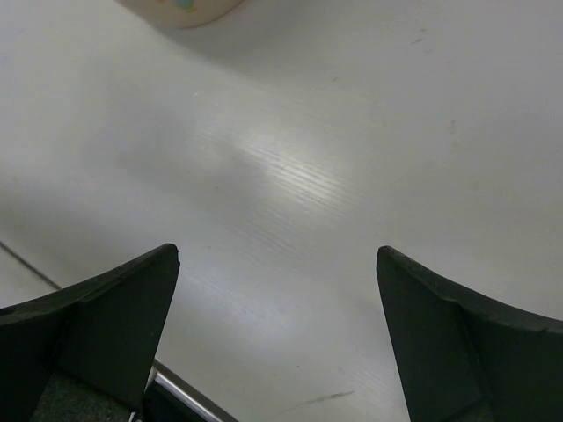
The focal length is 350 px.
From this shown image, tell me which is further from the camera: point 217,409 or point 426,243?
point 217,409

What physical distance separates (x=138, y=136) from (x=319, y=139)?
21.6 cm

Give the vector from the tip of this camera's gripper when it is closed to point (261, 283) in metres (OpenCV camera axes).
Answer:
(-0.021, 0.055, 0.190)

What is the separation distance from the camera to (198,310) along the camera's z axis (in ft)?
1.175

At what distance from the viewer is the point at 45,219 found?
435 millimetres

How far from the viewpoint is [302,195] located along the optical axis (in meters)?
0.333

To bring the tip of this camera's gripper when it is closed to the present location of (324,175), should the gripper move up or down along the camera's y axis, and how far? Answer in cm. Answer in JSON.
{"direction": "up", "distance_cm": 5.0}

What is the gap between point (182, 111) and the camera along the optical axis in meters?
0.383

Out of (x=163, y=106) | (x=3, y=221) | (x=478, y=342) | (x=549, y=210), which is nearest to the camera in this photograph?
(x=478, y=342)

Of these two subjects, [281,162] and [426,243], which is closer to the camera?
[426,243]

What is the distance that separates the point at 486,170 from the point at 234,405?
0.319 meters

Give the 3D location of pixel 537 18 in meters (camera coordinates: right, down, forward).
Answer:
(0.204, -0.157, 0.282)

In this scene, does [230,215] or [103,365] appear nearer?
[103,365]

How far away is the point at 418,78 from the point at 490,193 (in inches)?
4.66

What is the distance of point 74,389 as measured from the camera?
0.079 metres

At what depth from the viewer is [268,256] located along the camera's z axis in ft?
1.112

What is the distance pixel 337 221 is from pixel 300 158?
0.232 ft

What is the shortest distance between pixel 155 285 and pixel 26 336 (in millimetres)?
59

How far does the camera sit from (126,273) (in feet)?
0.345

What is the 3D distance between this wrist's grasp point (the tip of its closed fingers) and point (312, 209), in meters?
0.182

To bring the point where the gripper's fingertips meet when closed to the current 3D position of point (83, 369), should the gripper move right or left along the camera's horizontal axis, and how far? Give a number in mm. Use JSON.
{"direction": "left", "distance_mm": 44}

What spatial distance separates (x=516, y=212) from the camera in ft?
0.904

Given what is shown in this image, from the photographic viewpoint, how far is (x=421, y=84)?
0.306 meters

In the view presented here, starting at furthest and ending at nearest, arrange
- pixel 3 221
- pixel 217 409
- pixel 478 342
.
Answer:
pixel 3 221, pixel 217 409, pixel 478 342

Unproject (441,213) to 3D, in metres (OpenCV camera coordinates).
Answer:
(0.129, 0.004, 0.293)

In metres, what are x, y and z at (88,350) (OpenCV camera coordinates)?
(-0.050, 0.035, 0.084)

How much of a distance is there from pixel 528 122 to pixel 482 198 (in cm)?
7.1
